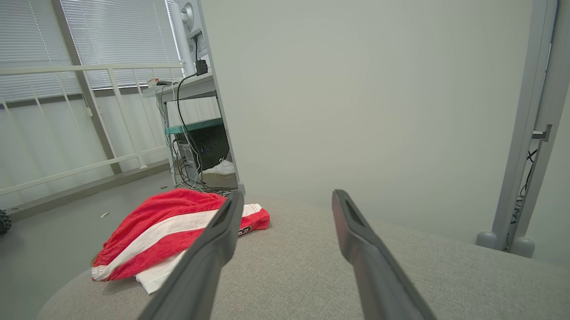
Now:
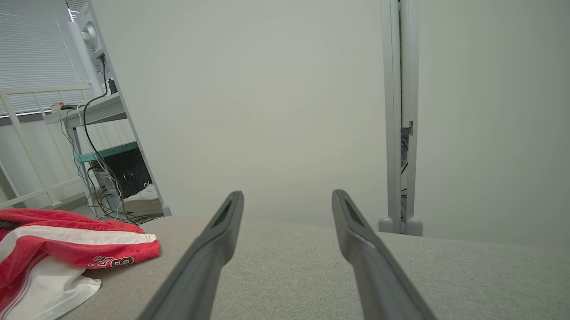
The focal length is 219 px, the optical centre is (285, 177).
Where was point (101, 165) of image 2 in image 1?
[187, 138]
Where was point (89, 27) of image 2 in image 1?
[187, 8]
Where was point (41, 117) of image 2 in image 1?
[137, 91]
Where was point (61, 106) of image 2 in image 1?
[157, 82]
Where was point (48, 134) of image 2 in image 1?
[141, 106]
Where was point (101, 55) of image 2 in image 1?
[195, 35]
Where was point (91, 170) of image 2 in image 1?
[175, 141]
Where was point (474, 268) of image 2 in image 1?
out of view
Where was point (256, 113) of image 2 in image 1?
[349, 101]
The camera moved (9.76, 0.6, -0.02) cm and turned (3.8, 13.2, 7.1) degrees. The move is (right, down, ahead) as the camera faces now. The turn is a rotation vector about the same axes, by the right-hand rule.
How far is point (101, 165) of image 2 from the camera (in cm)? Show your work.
Match in image 1: (187, 138)
Lens distortion: small
Without the rotation = (187, 138) rotated by (-3.8, -13.2, -7.1) degrees = (115, 166)
Disparity in x = 115 - 101 = 14 px
Pixels from centre = 115 - 285 = -170 px
Depth = (focal length × move right - pixels from centre × move ahead) / disparity = (219 × 9.76 - (-170) × (-0.02)) / 14 = (2137.44 - 3.4) / 14 = 2134.04 / 14 = 152.4 cm
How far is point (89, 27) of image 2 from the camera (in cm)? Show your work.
Match in image 1: (187, 8)
Lens distortion: too large to triangulate
Depth by eye ≈ 100.0 cm
